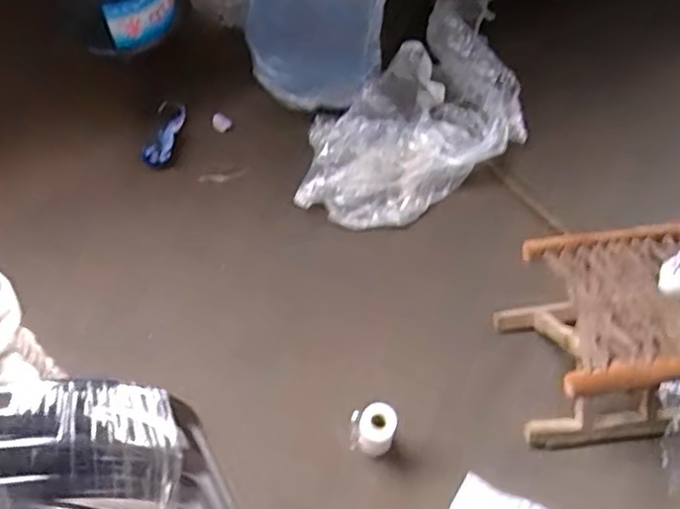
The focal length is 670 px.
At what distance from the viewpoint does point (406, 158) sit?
133.7cm

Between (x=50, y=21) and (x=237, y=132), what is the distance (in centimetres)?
47.3

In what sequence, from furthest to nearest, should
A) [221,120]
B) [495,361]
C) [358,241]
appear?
1. [221,120]
2. [358,241]
3. [495,361]

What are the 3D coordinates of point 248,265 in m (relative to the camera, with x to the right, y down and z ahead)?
(-0.183, 0.021, 1.347)

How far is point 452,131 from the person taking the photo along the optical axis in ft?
4.559

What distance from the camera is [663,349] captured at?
0.889 m

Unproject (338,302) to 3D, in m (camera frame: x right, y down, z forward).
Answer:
(-0.003, 0.093, 1.284)

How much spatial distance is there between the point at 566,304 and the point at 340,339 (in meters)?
0.410

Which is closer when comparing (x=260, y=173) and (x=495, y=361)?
(x=495, y=361)

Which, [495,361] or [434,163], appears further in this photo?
[434,163]

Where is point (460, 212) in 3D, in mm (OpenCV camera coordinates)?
(242, -86, 1325)

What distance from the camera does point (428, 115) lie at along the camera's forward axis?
4.474 ft

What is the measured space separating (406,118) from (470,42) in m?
0.242

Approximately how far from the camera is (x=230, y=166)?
1.409m

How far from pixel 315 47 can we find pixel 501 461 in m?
0.804

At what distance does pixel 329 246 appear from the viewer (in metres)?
1.314

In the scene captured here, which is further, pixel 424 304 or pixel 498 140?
pixel 498 140

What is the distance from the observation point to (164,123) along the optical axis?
1.433 m

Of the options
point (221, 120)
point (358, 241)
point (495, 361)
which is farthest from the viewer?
point (221, 120)

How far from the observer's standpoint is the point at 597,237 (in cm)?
98.7

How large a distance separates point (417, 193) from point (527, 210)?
0.220 meters

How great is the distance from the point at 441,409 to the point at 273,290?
40.1cm

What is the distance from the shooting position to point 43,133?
4.844ft
